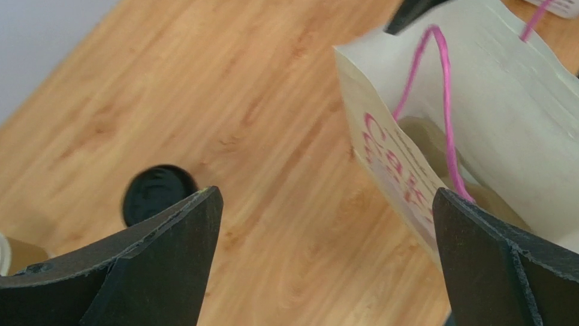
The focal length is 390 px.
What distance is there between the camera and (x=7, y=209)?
0.61 m

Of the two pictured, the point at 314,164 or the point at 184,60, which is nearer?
the point at 314,164

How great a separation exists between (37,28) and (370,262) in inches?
23.70

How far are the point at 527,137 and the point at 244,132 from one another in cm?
37.8

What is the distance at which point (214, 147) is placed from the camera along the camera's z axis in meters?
0.57

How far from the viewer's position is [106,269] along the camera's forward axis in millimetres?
79

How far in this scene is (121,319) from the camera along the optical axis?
8.3cm

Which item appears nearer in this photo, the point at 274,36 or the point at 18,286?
the point at 18,286

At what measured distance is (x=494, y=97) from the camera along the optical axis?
0.990 feet

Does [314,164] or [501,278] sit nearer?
[501,278]

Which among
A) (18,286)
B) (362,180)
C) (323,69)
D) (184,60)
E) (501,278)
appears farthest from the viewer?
(184,60)

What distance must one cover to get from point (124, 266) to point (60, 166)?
61.3 cm

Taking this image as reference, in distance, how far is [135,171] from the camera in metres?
0.59

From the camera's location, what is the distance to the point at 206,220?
13.6 centimetres

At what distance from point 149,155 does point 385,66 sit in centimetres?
40.2

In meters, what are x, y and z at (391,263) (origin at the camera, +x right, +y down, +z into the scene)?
(0.126, 0.123, 0.472)

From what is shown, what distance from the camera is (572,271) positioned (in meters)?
0.07

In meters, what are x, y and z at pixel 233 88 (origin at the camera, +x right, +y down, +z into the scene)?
(-0.084, -0.113, 0.599)

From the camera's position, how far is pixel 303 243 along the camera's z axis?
0.50 metres

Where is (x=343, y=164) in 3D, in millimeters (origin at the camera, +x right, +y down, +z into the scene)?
(73, 2, 526)

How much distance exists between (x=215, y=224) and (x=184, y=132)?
46.7 centimetres

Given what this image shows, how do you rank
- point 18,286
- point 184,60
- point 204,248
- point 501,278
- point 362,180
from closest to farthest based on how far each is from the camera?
point 18,286 < point 501,278 < point 204,248 < point 362,180 < point 184,60

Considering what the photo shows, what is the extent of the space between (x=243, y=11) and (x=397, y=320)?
1.698 feet
